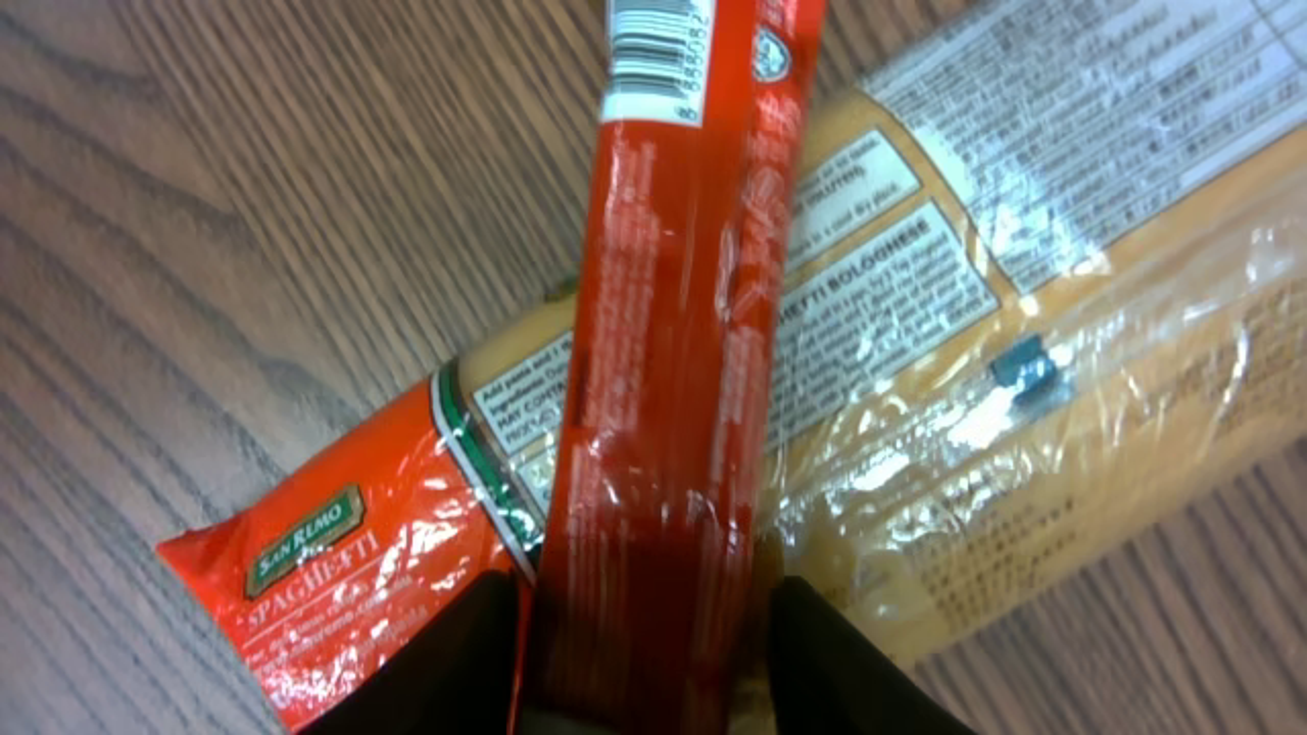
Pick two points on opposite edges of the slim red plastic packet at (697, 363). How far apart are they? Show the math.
True size ≈ 2.6 cm
Opposite edges: (573, 347), (767, 372)
Apparent size = √((767 − 573)² + (372 − 347)²) = 196 px
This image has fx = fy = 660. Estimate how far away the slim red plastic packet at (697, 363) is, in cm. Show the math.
Depth = focal length × true size ÷ apparent size = 660 × 2.6 ÷ 196 = 8.8 cm
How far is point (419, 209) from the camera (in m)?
0.13
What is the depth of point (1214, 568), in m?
0.12
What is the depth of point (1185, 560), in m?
0.12
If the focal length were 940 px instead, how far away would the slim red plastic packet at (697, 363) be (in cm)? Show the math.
Depth = focal length × true size ÷ apparent size = 940 × 2.6 ÷ 196 = 12.5 cm
